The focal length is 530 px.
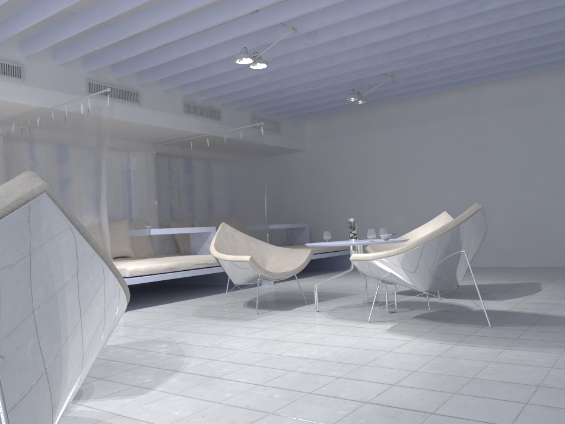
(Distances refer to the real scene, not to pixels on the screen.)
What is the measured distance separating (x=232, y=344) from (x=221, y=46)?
3.41m

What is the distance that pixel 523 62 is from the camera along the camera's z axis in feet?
20.8

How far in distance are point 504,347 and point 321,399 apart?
118 centimetres

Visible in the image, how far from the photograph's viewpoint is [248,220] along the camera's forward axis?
6.53 metres

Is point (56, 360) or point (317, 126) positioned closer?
point (56, 360)

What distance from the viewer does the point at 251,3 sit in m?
4.27

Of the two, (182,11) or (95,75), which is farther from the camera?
(95,75)

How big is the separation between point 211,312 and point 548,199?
4.88 metres

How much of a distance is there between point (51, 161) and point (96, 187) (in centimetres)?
77

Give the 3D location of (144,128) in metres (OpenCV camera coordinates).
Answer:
(-1.70, -1.03, 6.47)

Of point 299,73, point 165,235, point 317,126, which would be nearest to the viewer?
point 299,73

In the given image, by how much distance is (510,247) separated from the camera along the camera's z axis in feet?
23.5

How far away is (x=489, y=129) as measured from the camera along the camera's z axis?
24.0 ft

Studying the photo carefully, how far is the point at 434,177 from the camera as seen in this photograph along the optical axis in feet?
25.5

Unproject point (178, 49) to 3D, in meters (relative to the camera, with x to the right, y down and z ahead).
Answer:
(-1.05, -1.63, 5.27)

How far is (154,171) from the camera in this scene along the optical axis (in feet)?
24.9

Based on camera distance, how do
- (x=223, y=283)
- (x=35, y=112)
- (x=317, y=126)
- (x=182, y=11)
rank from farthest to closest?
(x=317, y=126) → (x=223, y=283) → (x=35, y=112) → (x=182, y=11)

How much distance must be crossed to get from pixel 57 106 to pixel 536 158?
5.86 metres

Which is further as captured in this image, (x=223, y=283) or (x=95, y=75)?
(x=223, y=283)

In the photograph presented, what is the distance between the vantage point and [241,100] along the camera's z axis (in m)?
7.52

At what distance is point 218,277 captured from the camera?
6.75m

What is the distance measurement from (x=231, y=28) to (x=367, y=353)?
337 centimetres

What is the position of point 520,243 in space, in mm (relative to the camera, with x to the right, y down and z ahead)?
(3188, 418, 7107)
